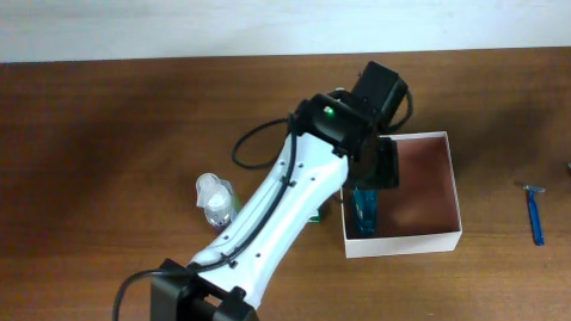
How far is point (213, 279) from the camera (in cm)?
46.6
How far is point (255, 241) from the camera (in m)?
0.485
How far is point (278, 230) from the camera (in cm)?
49.3
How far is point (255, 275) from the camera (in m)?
0.473
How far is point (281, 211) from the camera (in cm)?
50.1
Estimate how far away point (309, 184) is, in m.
0.516
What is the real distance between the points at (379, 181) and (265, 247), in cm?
27.5
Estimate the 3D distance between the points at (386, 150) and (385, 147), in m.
0.005
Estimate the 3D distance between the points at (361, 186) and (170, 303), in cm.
32.8
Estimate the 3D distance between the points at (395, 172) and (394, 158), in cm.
2.0
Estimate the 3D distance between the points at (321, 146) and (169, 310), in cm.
20.7
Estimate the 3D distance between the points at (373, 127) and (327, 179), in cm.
8.6
